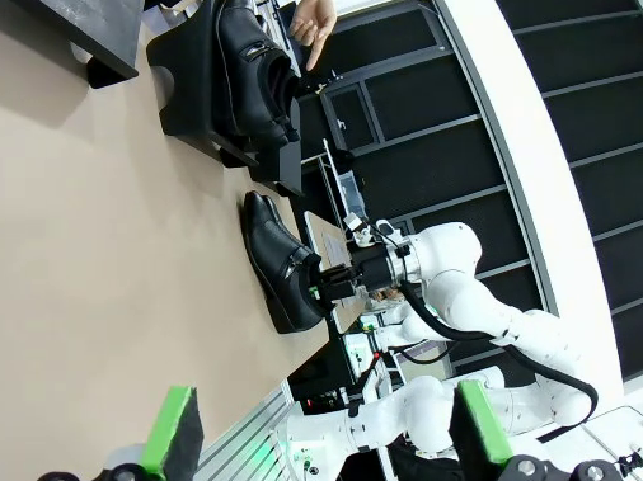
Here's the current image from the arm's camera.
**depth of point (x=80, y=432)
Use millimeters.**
approximately 287 mm

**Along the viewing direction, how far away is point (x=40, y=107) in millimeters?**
approximately 348 mm

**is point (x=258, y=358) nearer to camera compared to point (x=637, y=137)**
yes

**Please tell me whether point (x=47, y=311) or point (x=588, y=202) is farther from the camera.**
point (x=588, y=202)

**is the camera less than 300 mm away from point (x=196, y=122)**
no

